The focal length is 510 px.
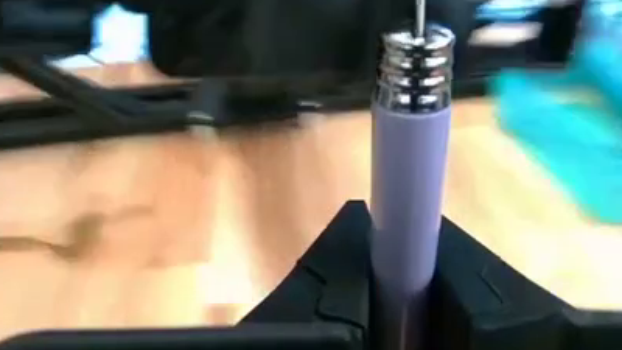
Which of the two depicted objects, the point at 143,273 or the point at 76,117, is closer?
the point at 143,273

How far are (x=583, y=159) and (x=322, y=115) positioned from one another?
248mm

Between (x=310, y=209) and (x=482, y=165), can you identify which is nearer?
(x=310, y=209)

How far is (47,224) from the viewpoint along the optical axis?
0.412 meters

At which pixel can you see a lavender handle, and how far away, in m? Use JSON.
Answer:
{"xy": [408, 189], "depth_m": 0.069}

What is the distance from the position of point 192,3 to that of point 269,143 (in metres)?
0.373

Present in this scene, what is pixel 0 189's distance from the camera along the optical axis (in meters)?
0.452

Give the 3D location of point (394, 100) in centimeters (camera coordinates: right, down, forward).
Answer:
(1.1, -1.0, 6.5)

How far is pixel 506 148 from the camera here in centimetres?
45.7

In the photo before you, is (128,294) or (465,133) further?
(465,133)

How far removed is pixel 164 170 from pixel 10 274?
0.465 feet

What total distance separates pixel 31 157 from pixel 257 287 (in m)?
0.281

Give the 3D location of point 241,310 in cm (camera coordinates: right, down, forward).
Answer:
(-4.4, 8.7, 33.8)

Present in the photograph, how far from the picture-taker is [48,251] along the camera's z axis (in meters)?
0.389

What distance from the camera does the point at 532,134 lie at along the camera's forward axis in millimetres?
433

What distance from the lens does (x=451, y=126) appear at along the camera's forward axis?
49.0 cm

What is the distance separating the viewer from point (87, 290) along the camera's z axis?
1.177ft

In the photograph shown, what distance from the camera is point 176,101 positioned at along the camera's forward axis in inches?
20.32
